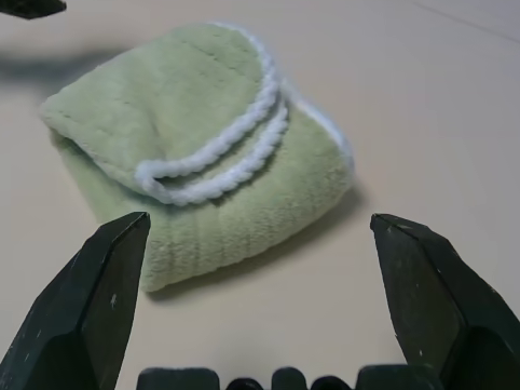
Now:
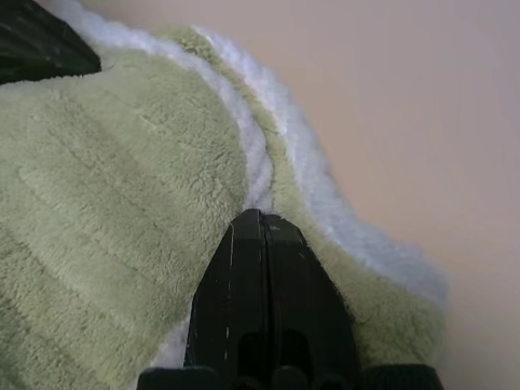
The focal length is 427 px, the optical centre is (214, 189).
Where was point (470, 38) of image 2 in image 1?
[391, 99]
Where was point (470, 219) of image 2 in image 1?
[357, 161]
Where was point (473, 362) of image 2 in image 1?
[336, 204]
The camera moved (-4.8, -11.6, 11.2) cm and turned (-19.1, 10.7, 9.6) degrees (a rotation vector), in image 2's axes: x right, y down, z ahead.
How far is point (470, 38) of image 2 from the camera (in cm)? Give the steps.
Same point in image 1: (391, 99)
Lens distortion: small
With the camera's turn undone = (391, 99) rotated by (19.1, -10.7, -9.6) degrees = (291, -82)
Parallax in x = 291 - 470 = -179 px
Pixels from centre = 291 - 214 = 77 px
Depth = (focal length * move right - pixels from centre * move ahead) / parallax = (427 * (-4.8) - 77 * 11.2) / (-179) = (-2049.6 - 862.4) / (-179) = -2912 / (-179) = 16.3 cm
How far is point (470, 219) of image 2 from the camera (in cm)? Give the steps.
Same point in image 1: (357, 161)
Lens distortion: small
With the camera's turn undone = (357, 161) rotated by (19.1, -10.7, -9.6) degrees = (262, -5)
Parallax in y = -5 - 219 = -224 px
Pixels from centre = -5 - 189 = -194 px
Depth = (focal length * move down - pixels from centre * move ahead) / parallax = (427 * (-11.6) - (-194) * 11.2) / (-224) = (-4953.2 - (-2172.8)) / (-224) = -2780.4 / (-224) = 12.4 cm
